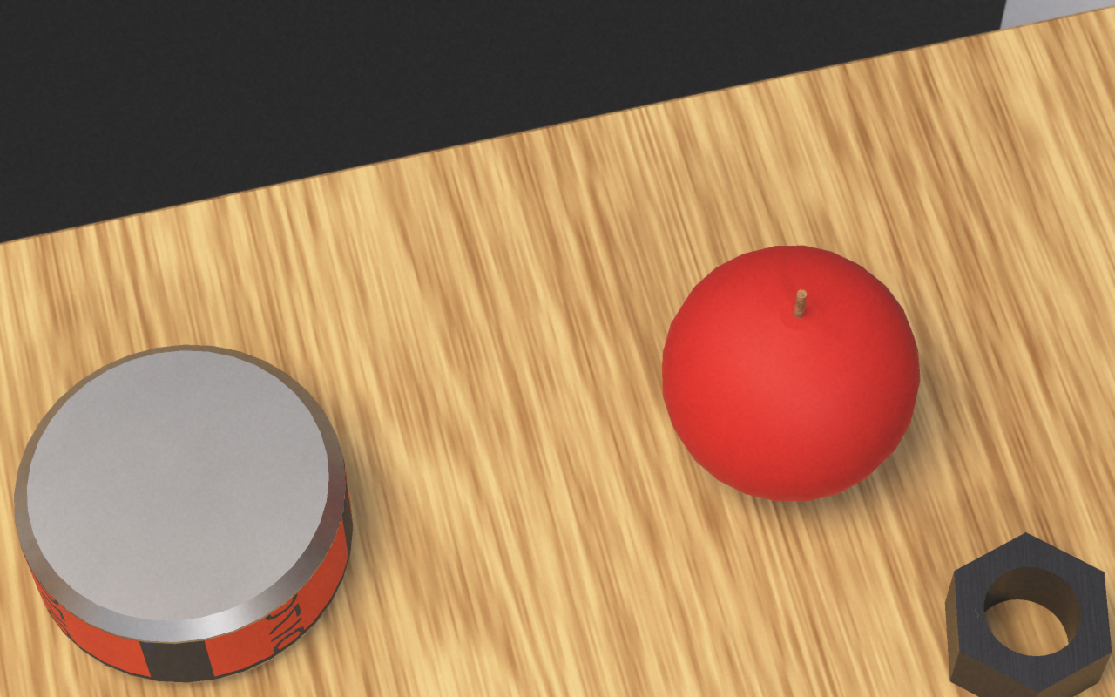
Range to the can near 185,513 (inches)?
Estimated at 27.9 inches.
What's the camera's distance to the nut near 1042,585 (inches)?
Looks like 28.5 inches.
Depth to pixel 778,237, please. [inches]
Depth: 31.1 inches.
